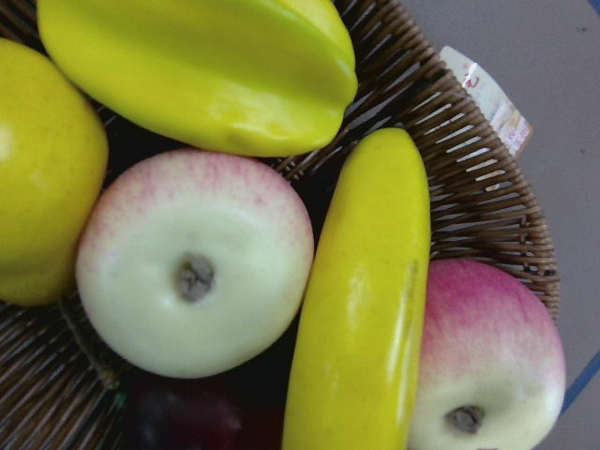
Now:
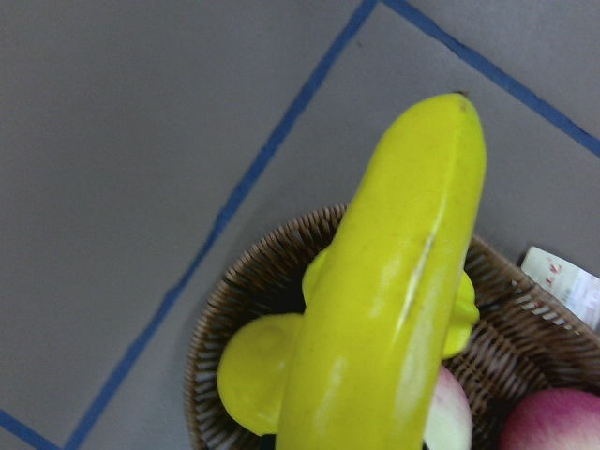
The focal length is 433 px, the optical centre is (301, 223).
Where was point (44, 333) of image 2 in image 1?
out of view
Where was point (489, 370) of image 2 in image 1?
hidden
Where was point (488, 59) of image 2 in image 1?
out of view
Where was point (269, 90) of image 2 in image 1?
out of view
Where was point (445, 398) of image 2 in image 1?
[283, 215]
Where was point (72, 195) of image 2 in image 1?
out of view
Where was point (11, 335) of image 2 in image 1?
out of view
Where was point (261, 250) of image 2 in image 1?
out of view
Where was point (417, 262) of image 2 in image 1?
moved
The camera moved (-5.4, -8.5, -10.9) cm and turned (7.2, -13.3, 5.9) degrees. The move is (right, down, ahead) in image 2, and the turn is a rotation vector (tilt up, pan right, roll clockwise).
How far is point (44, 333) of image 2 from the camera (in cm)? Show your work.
Same point in image 1: out of view, so can't triangulate
Depth ≈ 31.2 cm
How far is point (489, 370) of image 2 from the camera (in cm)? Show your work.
Same point in image 1: hidden, so can't triangulate
Depth ≈ 30.4 cm
